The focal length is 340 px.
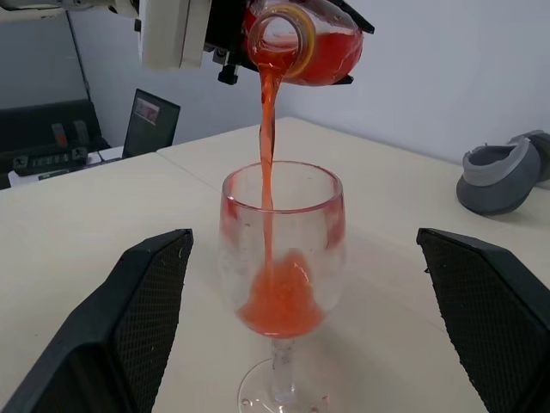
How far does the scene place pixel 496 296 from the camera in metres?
0.07

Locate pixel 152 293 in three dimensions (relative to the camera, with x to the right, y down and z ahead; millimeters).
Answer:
(-25, 18, 71)

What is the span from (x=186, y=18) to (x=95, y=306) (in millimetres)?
125

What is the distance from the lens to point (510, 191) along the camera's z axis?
464 mm

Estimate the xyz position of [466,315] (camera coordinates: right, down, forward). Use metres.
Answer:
(0.045, 0.025, 0.078)

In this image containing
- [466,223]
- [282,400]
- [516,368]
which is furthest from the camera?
[466,223]

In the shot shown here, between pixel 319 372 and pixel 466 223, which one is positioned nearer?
pixel 319 372

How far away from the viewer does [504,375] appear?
65 mm

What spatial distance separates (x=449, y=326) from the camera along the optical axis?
8.6 cm

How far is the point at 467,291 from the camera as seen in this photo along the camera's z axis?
7.7 centimetres

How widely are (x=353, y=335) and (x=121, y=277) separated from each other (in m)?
0.28

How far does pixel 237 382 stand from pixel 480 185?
1.394 ft

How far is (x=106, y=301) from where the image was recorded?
6.2 cm

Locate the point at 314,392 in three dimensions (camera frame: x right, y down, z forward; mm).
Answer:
(34, 142, 257)

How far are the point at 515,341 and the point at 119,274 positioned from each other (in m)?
0.08

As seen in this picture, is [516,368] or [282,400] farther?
[282,400]

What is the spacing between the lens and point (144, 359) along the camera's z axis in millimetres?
67

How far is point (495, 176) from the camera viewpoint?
1.511 ft

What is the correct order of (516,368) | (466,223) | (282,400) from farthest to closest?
1. (466,223)
2. (282,400)
3. (516,368)

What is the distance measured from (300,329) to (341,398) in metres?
0.10

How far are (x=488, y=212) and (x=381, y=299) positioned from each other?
24.0 centimetres

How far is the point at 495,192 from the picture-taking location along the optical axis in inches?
18.54

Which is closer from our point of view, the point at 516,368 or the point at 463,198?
the point at 516,368
